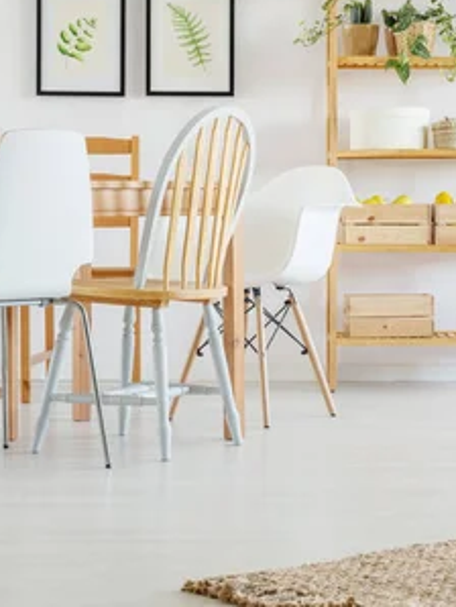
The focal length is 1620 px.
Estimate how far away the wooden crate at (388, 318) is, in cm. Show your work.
Opposite edges: (343, 315), (435, 315)
True size ≈ 31.2 cm
Size in the image = 435 − 343 = 92 px
Depth = focal length × true size / size in the image = 1620 × 31.2 / 92 = 549.4 cm
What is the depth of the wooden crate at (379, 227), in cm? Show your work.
Opposite edges: (340, 224), (431, 224)
True size ≈ 31.4 cm
Size in the image = 431 − 340 = 91 px
Depth = focal length × true size / size in the image = 1620 × 31.4 / 91 = 559.0 cm
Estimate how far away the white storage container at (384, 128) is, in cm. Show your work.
Opposite edges: (348, 124), (429, 124)
True size ≈ 27.9 cm
Size in the image = 429 − 348 = 81 px
Depth = focal length × true size / size in the image = 1620 × 27.9 / 81 = 558.0 cm
